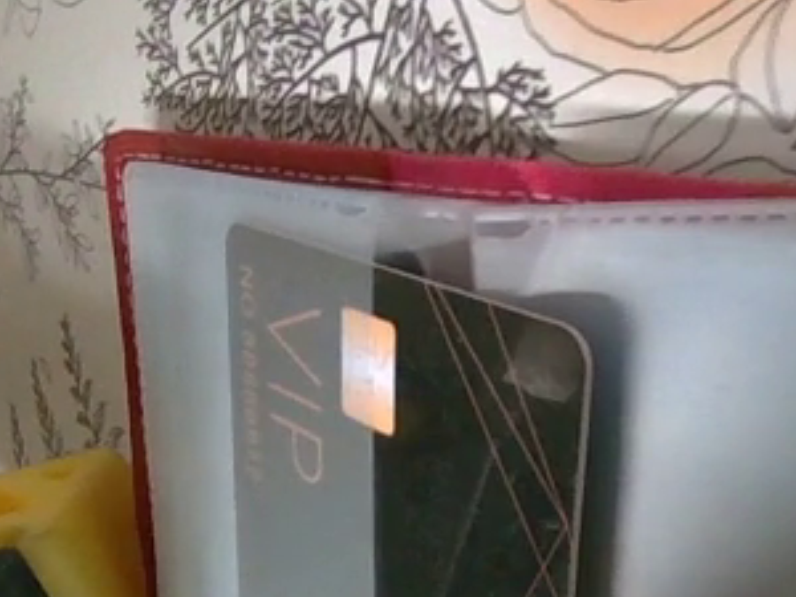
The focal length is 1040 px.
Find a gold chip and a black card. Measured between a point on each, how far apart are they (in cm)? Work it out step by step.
Gold chip: at (372, 372), depth: about 10.4 cm
Black card: at (447, 550), depth: about 10.0 cm
Gap in the image plane: about 1.9 cm
Depth gap = 10.4 - 10.0 = 0.4 cm
Distance = sqrt(gap in the image plane^2 + depth gap^2) = sqrt(1.9^2 + 0.4^2) = 1.9 cm
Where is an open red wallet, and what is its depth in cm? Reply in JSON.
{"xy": [476, 173], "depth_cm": 10.1}
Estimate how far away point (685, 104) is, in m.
0.084
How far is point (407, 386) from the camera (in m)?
0.101
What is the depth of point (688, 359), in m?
0.079
